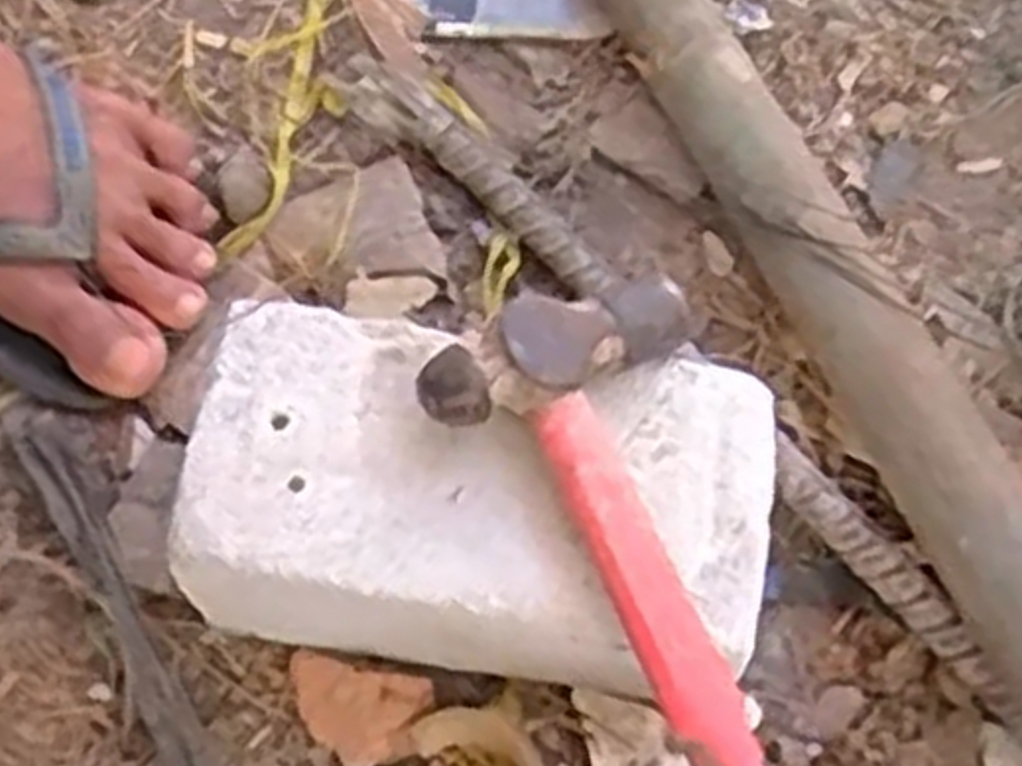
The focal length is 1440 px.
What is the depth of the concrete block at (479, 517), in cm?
52.8
